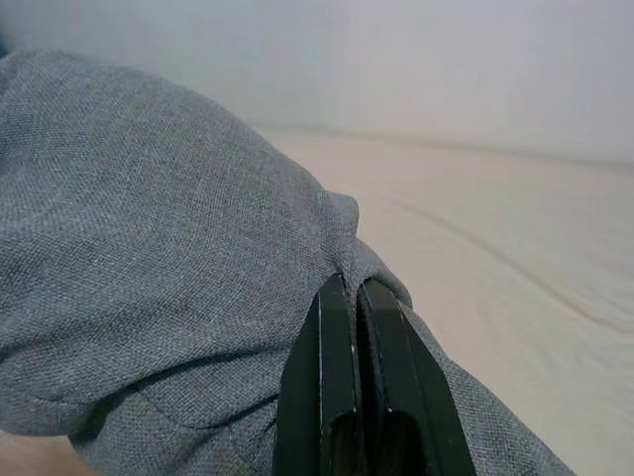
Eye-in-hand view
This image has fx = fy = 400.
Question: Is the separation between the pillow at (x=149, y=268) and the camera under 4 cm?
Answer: No.

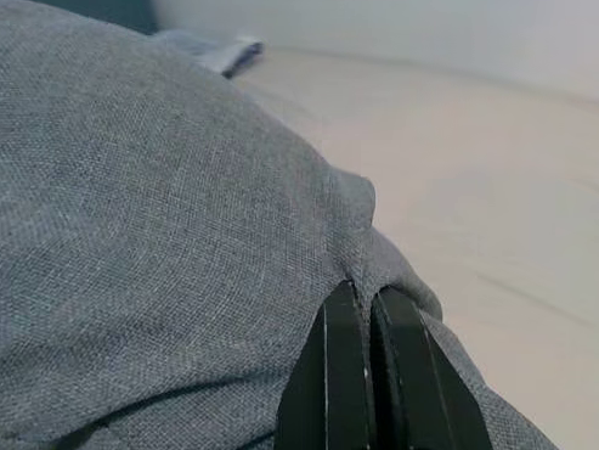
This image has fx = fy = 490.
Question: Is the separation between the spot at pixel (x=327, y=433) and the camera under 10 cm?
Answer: Yes.

